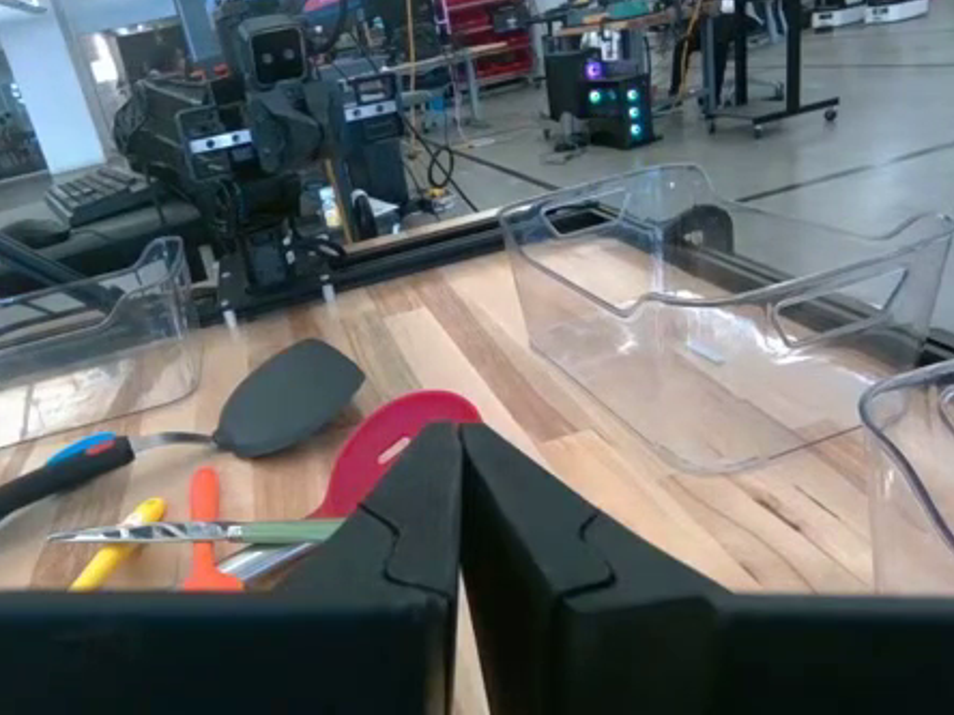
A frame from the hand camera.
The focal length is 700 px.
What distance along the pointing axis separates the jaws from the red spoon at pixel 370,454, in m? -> The red spoon at pixel 370,454 is 0.255 metres ahead.
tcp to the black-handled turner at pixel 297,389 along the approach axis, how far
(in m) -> Still 0.366 metres.
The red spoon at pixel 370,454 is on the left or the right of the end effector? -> It's left for the red spoon at pixel 370,454.
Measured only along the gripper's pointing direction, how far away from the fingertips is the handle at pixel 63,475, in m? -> Around 0.294 metres to go.
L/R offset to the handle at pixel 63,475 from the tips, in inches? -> 8.9 inches to the left to line up with the handle at pixel 63,475.
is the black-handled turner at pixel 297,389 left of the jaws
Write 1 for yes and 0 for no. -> 1
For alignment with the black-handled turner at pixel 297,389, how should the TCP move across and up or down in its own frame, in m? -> To center the black-handled turner at pixel 297,389 on the tool axis, the gripper moves 0.081 metres to the left and 0.164 metres down.
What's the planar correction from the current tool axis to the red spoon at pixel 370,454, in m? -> In the gripper frame, pointing the fingers straight at the red spoon at pixel 370,454 calls for a shift of 0.024 metres to the left and 0.152 metres down.
